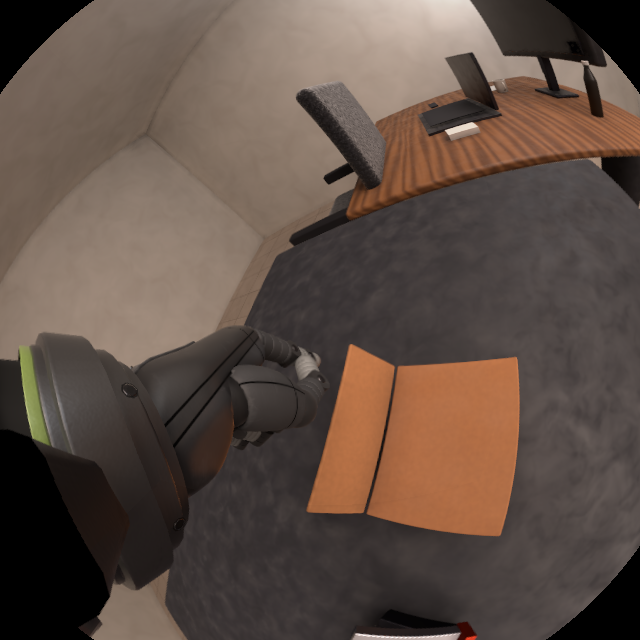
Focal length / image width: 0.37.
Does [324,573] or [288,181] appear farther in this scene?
[288,181]

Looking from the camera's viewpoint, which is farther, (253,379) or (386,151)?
(386,151)

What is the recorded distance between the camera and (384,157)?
0.927 meters

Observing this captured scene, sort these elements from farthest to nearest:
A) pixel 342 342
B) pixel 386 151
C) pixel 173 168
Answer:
1. pixel 173 168
2. pixel 386 151
3. pixel 342 342

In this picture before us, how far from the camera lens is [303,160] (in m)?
2.553

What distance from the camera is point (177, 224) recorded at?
2781 millimetres

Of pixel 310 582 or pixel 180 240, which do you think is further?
pixel 180 240

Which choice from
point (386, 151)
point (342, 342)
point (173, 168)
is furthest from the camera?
point (173, 168)

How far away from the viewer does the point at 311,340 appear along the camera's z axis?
47.3cm

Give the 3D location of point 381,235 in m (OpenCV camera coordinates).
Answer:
(0.144, -0.198, 0.516)

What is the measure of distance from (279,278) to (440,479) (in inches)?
26.64

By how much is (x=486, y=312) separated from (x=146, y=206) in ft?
12.253

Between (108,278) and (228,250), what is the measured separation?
1.904 m

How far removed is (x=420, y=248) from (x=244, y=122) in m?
3.137

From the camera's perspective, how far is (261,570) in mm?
229

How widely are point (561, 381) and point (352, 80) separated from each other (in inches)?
113.13

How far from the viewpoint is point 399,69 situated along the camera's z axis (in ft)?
4.184

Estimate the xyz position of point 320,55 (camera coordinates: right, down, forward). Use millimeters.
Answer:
(5, -2681, 1298)

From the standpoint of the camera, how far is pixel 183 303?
9.202 feet

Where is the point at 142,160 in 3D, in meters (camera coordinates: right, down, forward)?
(-2.672, -2.401, 2.254)

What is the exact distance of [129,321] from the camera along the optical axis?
220.2 cm

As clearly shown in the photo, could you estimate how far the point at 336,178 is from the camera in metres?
1.405

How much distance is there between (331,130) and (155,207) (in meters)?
3.160
